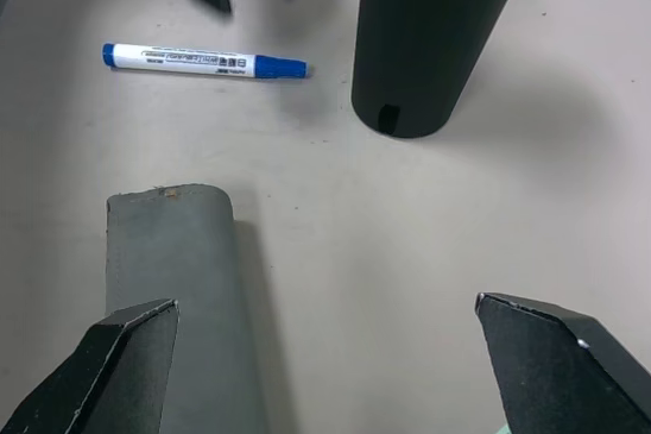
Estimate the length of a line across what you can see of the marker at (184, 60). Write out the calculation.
Physical span ≈ 10.3 cm
Edges: (102, 54), (309, 70)
Span in pixels = sqrt((309 - 102)^2 + (70 - 54)^2) = 208 px
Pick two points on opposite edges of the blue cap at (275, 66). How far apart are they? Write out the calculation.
Physical span ≈ 2.6 cm
Edges: (254, 66), (307, 66)
Span in pixels = 307 - 254 = 53 px
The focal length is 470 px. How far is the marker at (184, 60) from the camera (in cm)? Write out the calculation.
Depth = focal length * physical span / span in pixels = 470 * 10.3 / 208 = 23.3 cm
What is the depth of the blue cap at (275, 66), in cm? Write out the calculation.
Depth = focal length * physical span / span in pixels = 470 * 2.6 / 53 = 23.1 cm
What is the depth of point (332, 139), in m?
0.22
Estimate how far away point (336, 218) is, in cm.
19.7
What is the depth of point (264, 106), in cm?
22.6
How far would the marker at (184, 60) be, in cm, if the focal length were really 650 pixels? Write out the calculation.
Depth = focal length * physical span / span in pixels = 650 * 10.3 / 208 = 32.2 cm
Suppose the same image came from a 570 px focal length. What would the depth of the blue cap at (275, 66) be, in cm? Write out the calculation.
Depth = focal length * physical span / span in pixels = 570 * 2.6 / 53 = 28.0 cm
